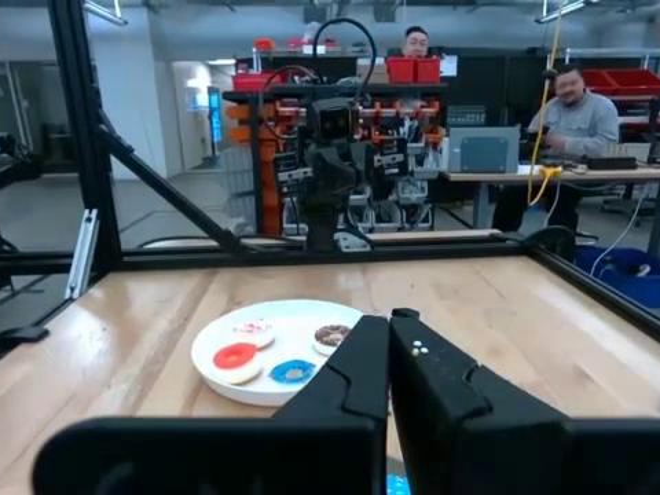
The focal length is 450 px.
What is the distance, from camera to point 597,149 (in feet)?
7.423

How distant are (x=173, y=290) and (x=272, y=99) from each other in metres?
1.904

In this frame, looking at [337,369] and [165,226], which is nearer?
[337,369]

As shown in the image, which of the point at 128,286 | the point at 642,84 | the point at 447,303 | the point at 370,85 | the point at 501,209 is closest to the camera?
the point at 447,303

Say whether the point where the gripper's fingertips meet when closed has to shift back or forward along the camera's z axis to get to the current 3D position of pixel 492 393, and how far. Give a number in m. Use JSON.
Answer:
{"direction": "back", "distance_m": 0.047}

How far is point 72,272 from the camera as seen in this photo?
0.650m

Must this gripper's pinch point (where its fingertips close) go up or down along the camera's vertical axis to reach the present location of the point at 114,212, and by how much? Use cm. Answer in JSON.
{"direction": "up", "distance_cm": 7.4}

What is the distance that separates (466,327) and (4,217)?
4169 mm

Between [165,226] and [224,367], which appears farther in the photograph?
[165,226]

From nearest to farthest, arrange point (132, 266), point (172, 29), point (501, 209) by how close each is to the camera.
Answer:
point (132, 266)
point (501, 209)
point (172, 29)

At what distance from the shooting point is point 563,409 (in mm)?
369

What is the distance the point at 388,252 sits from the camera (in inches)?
29.48

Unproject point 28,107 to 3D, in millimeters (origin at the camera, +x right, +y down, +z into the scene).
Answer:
(-2773, -1282, 4126)

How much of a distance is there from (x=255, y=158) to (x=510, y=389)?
8.185 ft

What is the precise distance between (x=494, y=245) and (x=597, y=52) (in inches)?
177.36

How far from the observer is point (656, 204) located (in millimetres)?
2538

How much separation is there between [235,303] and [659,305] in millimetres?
2470

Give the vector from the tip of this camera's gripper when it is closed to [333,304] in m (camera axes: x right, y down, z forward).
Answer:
(-0.010, 0.051, 0.433)

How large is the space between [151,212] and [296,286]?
10.692 ft

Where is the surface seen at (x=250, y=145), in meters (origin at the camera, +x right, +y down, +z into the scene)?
(-0.439, -0.569, 2.480)

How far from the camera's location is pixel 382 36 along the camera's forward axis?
4392 millimetres

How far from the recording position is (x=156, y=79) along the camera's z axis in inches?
177.94

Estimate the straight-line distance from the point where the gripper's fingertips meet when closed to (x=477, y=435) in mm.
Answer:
58

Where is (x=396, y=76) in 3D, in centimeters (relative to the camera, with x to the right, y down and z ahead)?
(31.6, -80.8, 208.1)

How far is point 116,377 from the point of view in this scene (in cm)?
43.5

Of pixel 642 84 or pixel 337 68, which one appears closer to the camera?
pixel 337 68

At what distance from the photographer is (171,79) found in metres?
4.550
